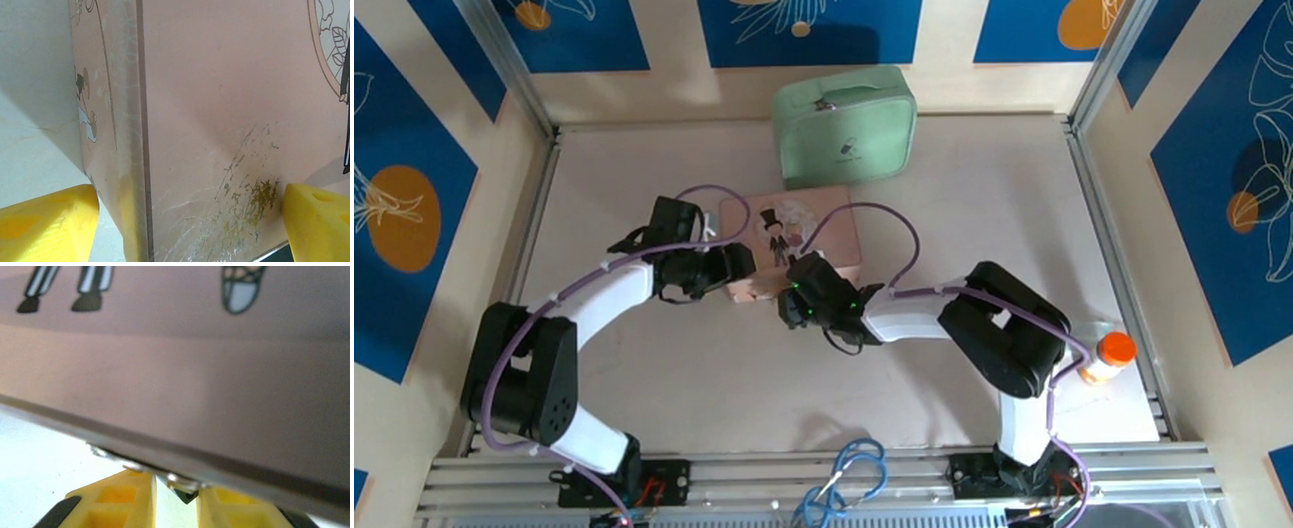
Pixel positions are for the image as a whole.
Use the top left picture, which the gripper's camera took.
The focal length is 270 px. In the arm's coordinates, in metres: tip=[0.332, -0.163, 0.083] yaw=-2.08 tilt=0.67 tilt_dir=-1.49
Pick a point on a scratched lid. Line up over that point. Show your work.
Scratched lid: pixel (240, 73)
Going straight down, the gripper lands at: (190, 198)
Error right in the picture ≈ 0.004 m
Error up in the picture ≈ 0.044 m
Picture right, in the arm's axes = (cos(yaw), sin(yaw)) = (cos(-2.08), sin(-2.08)) = (-0.487, -0.873)
Picture up, in the arm's axes = (-sin(yaw), cos(yaw)) = (0.873, -0.487)
Move = error right * picture right + error up * picture up = 0.004 * (-0.487, -0.873) + 0.044 * (0.873, -0.487) = (0.036, -0.025) m
New position = tip + move = (0.332, -0.163) + (0.036, -0.025) = (0.368, -0.188) m
Length of the move = sqrt(0.036^2 + (-0.025)^2) = 0.044 m
Lined up before the move (within 0.02 m)? 0.044 >= 0.02, so no
